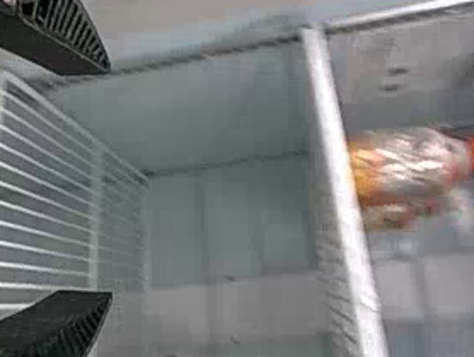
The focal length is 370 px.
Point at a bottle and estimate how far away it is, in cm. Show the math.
Location: (410, 161)
Edges: (421, 129), (426, 197)
Span in pixels = sqrt((426 - 421)^2 + (197 - 129)^2) = 68 px
Physical span: about 5.7 cm
Depth = focal length * physical span / span in pixels = 370 * 5.7 / 68 = 31.0 cm
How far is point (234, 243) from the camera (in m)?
0.614
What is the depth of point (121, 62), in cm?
35.4
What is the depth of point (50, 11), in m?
0.131
